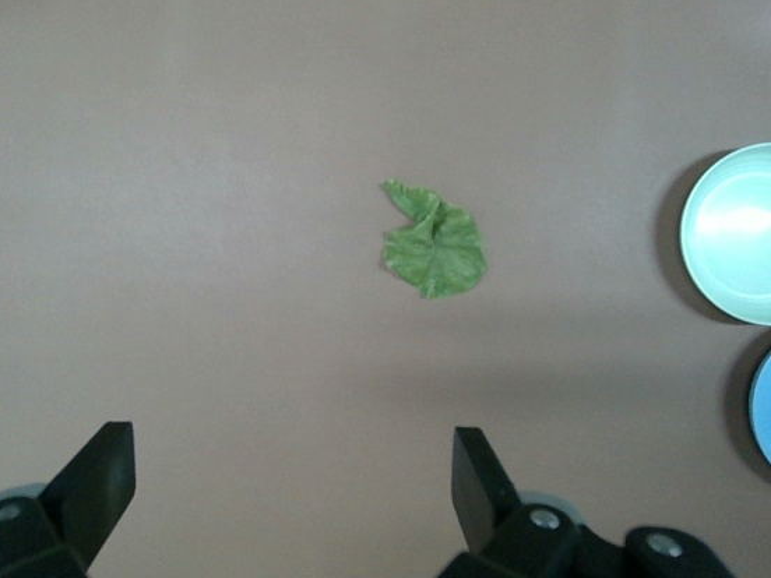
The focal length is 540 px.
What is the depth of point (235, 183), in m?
0.63
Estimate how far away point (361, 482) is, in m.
0.62
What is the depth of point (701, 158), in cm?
60.9
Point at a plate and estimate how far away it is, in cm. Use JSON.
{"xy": [725, 221], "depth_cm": 59.6}
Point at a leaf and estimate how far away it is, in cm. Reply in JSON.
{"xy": [433, 253], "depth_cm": 60.9}
